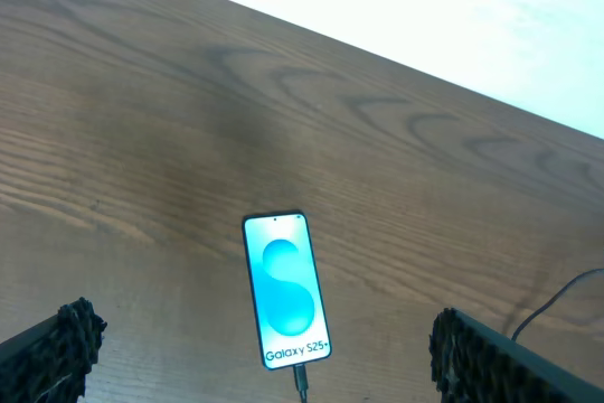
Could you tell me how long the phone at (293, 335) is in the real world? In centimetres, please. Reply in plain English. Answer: Estimated 15.9 cm.
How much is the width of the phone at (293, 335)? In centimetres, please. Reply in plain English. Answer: Just about 7.5 cm.
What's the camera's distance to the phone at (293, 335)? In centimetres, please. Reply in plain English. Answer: Depth: 37.6 cm.
